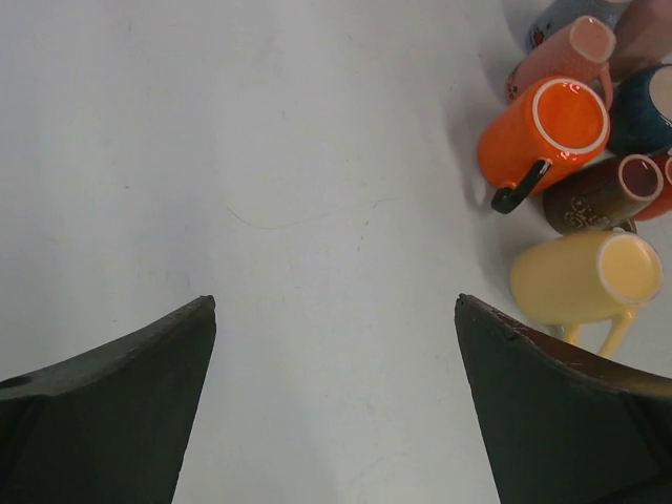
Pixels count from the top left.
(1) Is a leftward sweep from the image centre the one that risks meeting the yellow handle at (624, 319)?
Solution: no
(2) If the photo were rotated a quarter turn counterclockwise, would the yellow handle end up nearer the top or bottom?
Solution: top
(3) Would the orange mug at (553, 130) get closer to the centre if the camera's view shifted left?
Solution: no
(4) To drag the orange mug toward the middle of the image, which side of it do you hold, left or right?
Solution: left
